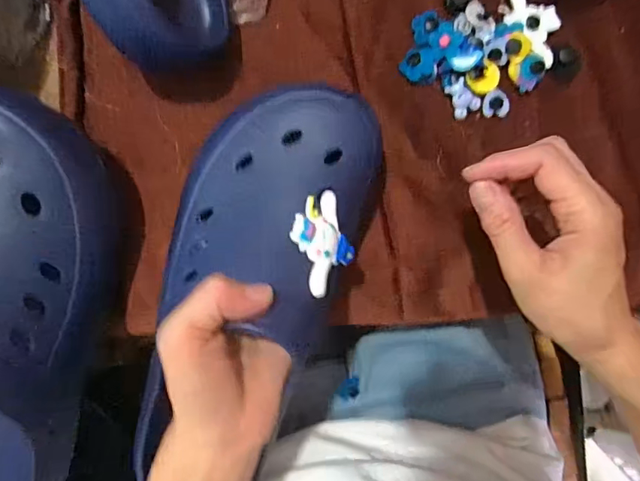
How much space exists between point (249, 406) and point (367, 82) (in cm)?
24.2

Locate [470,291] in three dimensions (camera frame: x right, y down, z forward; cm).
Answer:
(11.5, 3.9, 37.7)

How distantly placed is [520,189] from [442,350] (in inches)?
7.32

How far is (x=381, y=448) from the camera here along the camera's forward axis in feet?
1.34

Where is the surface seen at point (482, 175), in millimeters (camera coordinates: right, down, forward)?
(90, -36, 274)

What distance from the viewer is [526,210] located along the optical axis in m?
0.31

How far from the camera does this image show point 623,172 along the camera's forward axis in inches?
14.64

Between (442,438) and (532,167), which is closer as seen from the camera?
(532,167)

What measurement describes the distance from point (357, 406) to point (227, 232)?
0.811 ft

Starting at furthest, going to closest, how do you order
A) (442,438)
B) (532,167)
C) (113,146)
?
(442,438), (113,146), (532,167)

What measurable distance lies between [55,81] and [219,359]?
24.8 cm

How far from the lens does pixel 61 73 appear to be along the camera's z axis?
0.35 m

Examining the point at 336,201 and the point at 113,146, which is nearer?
the point at 336,201

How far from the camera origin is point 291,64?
0.36 metres

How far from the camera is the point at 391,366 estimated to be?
1.457 feet

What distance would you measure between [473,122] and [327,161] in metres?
0.14

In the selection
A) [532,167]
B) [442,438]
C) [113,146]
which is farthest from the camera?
[442,438]

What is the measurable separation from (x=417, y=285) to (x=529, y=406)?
20.2cm

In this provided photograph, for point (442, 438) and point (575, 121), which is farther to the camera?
point (442, 438)

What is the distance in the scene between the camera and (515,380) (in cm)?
46.1

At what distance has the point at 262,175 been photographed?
0.954 feet

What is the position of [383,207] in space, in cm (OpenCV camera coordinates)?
(4.6, -2.4, 35.9)

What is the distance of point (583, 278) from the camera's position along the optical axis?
0.26 metres
